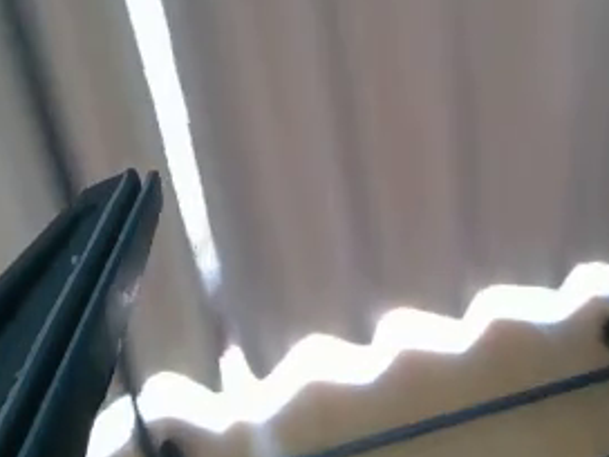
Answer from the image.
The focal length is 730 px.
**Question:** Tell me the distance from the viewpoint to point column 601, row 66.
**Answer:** 109.8 cm

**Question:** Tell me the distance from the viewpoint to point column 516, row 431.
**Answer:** 105.1 cm

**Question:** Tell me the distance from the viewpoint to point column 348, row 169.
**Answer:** 109.4 cm

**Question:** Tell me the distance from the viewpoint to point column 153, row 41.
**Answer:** 96.1 cm

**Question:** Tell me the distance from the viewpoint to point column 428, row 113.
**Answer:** 108.3 cm

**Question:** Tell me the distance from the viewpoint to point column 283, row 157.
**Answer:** 106.8 cm

